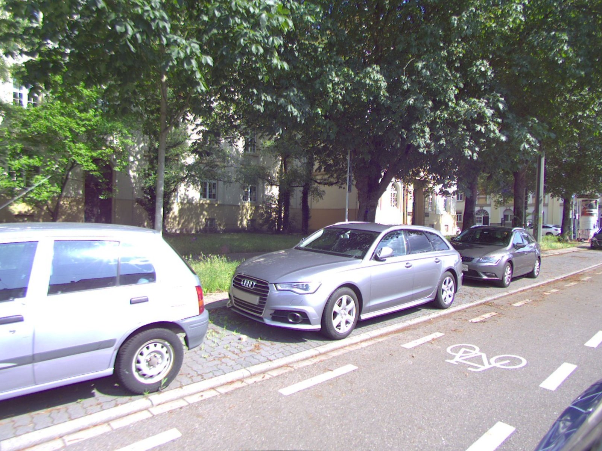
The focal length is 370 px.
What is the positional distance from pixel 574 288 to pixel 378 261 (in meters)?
6.98

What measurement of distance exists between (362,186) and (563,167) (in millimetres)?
25198

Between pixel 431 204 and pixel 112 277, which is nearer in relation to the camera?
pixel 112 277

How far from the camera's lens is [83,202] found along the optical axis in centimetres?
2283

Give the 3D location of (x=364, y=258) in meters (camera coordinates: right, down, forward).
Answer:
(0.91, 0.45, 5.44)

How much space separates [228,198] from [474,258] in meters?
23.0

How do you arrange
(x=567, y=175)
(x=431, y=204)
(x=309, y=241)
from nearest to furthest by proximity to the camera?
(x=309, y=241), (x=567, y=175), (x=431, y=204)

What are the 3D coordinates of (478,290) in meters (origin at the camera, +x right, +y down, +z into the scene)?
(4.02, 1.41, 8.72)

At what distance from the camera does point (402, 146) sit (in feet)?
34.0

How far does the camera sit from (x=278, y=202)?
3018cm

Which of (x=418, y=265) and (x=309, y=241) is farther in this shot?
(x=309, y=241)

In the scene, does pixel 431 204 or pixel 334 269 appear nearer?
pixel 334 269

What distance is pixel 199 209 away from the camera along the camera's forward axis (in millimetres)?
28063

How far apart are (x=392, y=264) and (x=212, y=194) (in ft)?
94.0

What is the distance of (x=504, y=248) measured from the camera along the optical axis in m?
9.49

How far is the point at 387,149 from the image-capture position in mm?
10800

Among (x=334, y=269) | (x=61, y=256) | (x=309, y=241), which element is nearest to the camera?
(x=61, y=256)

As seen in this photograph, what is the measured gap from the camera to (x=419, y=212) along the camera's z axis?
38152 millimetres

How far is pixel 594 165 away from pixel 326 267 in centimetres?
3752

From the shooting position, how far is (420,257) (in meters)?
6.16

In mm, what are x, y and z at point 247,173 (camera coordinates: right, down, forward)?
(-3845, -3561, 26262)

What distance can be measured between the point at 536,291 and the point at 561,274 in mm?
3964

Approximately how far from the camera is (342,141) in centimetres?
999
